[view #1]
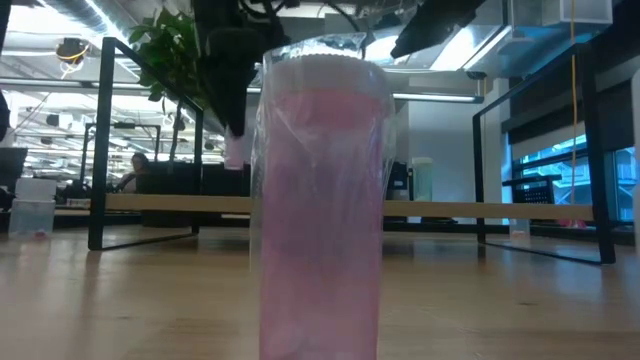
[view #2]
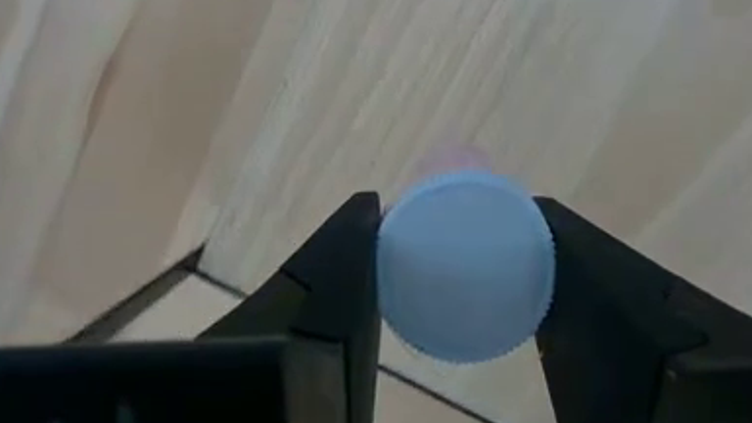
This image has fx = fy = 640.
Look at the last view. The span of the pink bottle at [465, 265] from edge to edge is 2.7 centimeters.
